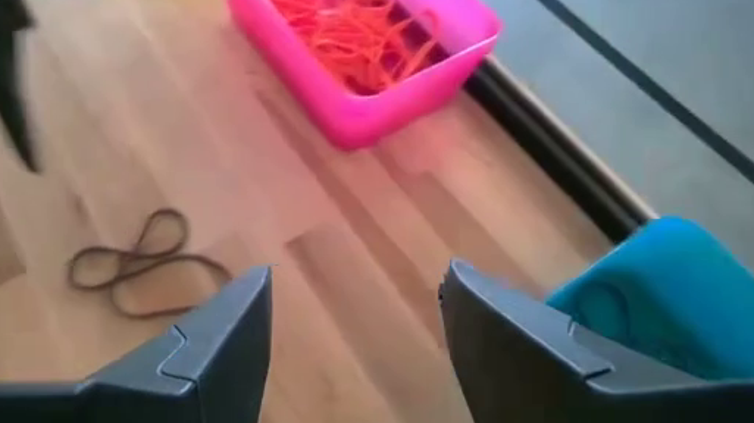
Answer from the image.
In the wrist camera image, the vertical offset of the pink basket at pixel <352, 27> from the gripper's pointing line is 5.3 centimeters up.
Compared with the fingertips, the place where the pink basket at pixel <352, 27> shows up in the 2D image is higher.
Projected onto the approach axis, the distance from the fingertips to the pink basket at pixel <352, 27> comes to 27.4 centimeters.
